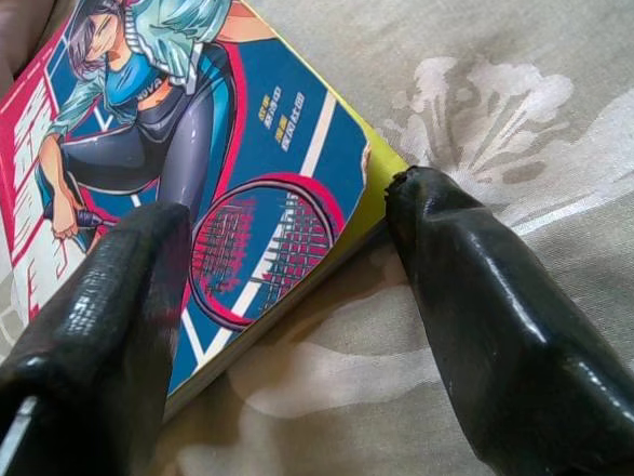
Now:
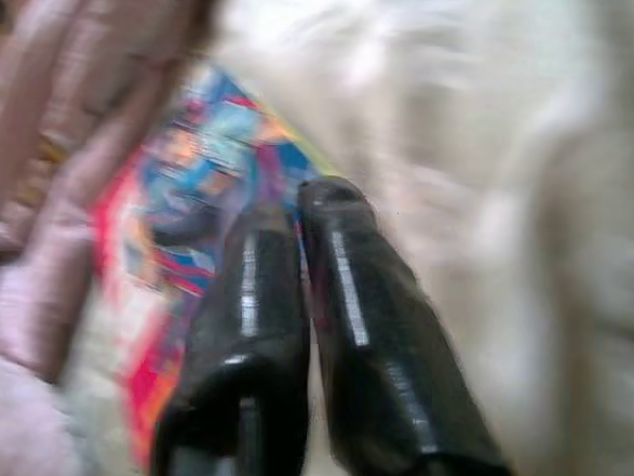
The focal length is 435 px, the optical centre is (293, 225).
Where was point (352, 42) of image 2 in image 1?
out of view
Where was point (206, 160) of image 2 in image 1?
[146, 61]
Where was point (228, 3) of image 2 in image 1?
out of view
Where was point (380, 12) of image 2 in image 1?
out of view
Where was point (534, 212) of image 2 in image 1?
out of view
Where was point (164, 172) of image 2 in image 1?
[86, 75]
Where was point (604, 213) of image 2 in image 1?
out of view
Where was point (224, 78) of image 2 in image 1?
out of view
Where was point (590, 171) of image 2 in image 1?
out of view
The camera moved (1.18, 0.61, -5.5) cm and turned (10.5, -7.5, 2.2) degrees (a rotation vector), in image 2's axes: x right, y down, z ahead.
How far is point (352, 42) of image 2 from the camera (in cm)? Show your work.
Match in image 1: out of view, so can't triangulate
Depth by eye ≈ 19.2 cm
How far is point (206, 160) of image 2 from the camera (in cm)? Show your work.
Match in image 1: (146, 61)
Lens distortion: small
Without the rotation = (146, 61) rotated by (-10.5, 7.5, -2.2) degrees = (208, 155)
Parallax in y = 155 - 160 = -5 px, too small to triangulate
Depth by eye ≈ 23.0 cm
